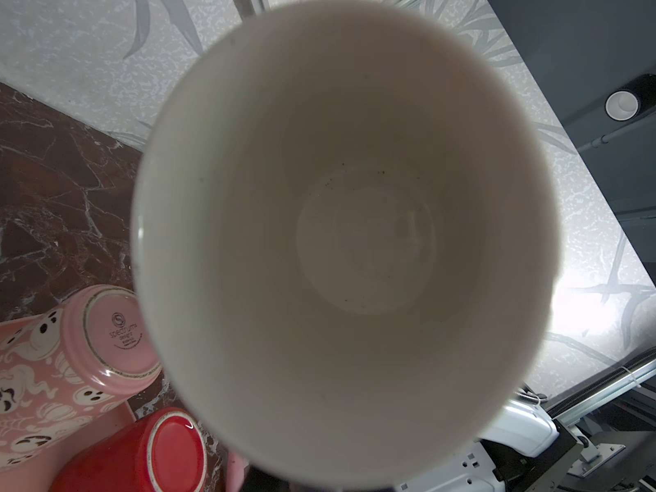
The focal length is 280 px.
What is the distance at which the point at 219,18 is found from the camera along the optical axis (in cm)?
51.6

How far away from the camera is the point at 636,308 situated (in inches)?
27.13

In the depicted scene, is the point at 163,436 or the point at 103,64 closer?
the point at 163,436

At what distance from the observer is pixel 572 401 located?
67.5 cm

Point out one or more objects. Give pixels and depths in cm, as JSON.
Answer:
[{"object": "pink ghost-patterned mug", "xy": [40, 375], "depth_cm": 17.7}]

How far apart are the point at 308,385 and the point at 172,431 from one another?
0.808 feet

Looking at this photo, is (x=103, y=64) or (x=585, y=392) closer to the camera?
(x=103, y=64)

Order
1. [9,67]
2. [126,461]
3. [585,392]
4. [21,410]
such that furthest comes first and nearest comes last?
[585,392] > [9,67] > [126,461] > [21,410]

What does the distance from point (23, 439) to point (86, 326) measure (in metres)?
0.083

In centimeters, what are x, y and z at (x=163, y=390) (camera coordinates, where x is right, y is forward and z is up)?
(-22.5, 37.7, -18.6)

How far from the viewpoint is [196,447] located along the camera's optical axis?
10.44 inches

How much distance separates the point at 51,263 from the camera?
31.8 cm

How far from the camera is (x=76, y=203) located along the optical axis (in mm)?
396

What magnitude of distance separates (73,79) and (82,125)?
0.069 meters

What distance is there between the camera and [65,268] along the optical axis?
0.331 meters

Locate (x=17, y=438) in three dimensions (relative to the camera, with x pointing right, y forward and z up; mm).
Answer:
(-209, 185, -121)

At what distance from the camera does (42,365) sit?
17.7 centimetres

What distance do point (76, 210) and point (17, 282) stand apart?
14.6 centimetres
